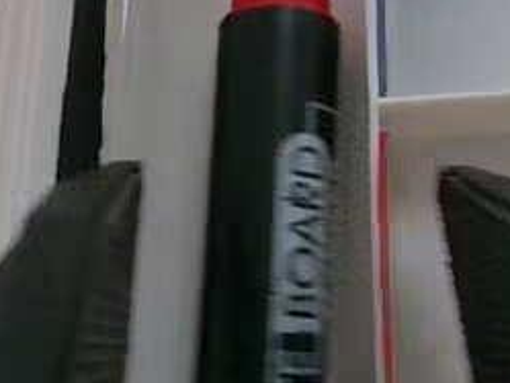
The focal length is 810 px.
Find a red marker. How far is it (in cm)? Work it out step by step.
Location: (273, 250)
Endpoints: (202, 297), (327, 303)
Size in the image = √((327 - 202)² + (303 - 297)²) = 125 px
True size ≈ 1.7 cm
Distance from the camera = focal length × true size / size in the image = 810 × 1.7 / 125 = 11.0 cm
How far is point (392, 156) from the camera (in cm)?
12.1
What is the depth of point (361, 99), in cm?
12.6
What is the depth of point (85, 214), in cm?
8.8
